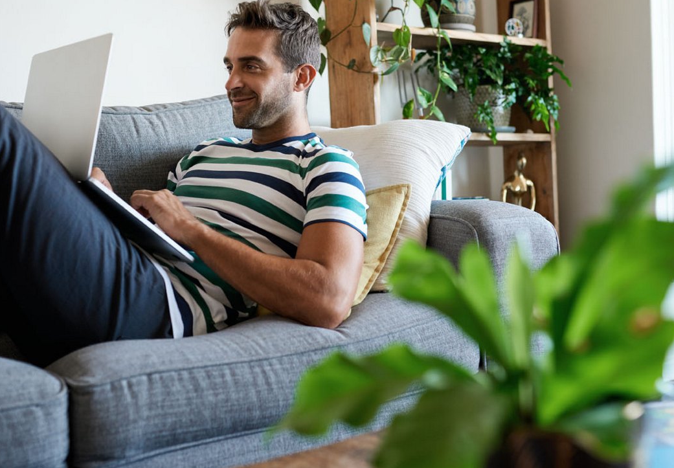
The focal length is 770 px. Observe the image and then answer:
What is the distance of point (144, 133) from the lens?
1.86m

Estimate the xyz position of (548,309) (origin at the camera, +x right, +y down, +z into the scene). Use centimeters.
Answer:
(14, 5, 53)

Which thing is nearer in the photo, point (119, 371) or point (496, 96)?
point (119, 371)

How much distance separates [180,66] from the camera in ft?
8.15

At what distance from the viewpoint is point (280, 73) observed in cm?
187

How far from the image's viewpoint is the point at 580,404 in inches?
20.4

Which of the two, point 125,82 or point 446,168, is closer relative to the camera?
point 446,168

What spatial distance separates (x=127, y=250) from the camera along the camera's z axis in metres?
1.43

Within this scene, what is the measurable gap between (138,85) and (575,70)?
5.54ft

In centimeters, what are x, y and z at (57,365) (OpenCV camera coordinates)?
(-44, 21, 122)

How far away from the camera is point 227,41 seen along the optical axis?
258 centimetres

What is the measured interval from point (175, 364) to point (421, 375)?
0.73 metres

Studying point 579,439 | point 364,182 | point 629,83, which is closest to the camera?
point 579,439

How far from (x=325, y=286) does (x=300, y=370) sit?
0.18 m

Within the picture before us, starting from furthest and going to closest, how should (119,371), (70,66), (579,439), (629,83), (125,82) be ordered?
(629,83) → (125,82) → (70,66) → (119,371) → (579,439)

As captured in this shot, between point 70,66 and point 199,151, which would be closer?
point 70,66

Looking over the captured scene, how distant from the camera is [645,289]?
50cm

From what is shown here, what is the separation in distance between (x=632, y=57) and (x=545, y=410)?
2577mm

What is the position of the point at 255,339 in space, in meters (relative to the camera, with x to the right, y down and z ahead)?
(-0.14, 0.18, 1.32)

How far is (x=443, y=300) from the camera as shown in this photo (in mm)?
541

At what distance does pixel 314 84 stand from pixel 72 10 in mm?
854

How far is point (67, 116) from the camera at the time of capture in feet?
4.69

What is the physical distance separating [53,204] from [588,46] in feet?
7.57
